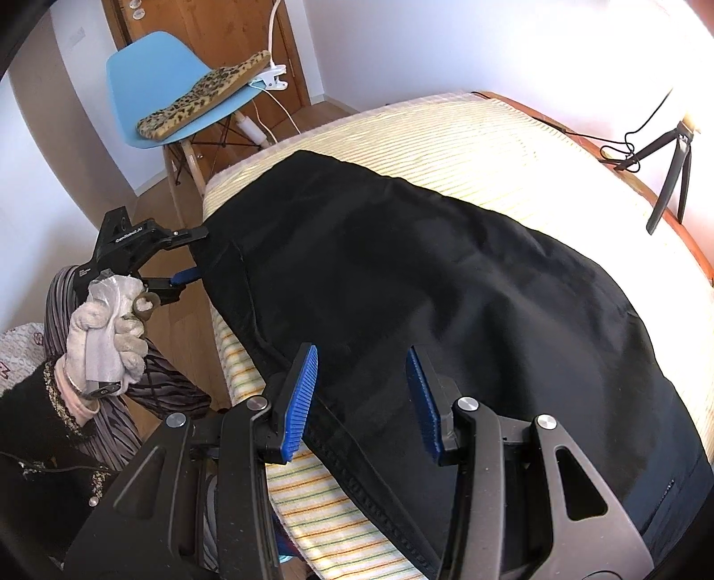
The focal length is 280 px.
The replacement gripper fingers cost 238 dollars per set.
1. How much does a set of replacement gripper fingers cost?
238 dollars
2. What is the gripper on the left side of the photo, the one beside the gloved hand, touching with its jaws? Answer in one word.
Fabric
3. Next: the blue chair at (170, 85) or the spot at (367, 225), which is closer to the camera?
spot at (367, 225)
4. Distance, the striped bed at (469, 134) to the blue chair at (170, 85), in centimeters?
94.9
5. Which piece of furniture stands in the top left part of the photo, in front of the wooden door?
A light blue chair
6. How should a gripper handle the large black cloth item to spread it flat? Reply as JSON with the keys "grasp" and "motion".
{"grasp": "pinch the fabric gently at an edge or corner", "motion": "lift slightly and pull slowly outward to smooth out the folds"}
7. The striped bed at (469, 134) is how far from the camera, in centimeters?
34.3
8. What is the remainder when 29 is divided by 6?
The remainder when 29 is divided by 6 is 5.
